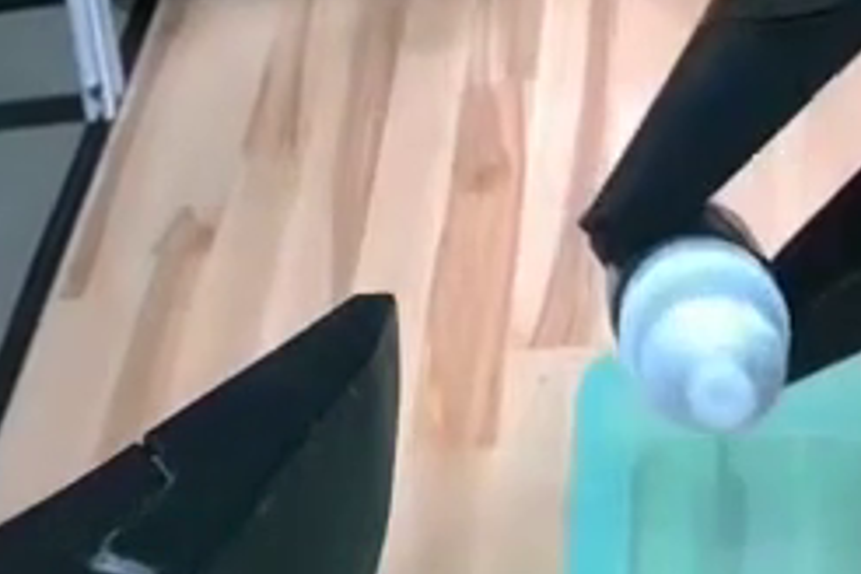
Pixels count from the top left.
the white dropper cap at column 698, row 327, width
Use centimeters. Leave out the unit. 1.7
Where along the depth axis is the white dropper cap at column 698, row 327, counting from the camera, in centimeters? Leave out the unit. 11.0
